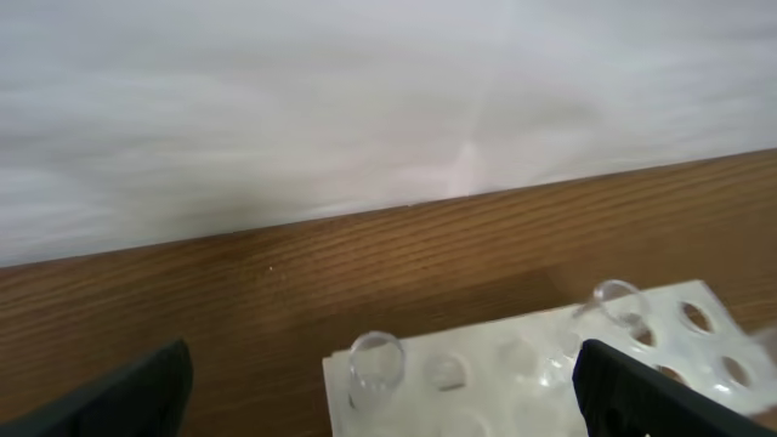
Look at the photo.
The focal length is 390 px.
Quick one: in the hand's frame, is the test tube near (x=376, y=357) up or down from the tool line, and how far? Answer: Down: 0.043 m.
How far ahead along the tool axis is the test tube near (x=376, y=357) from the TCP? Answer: Approx. 0.044 m.
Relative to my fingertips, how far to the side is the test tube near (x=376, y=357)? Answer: Left: 0.003 m.
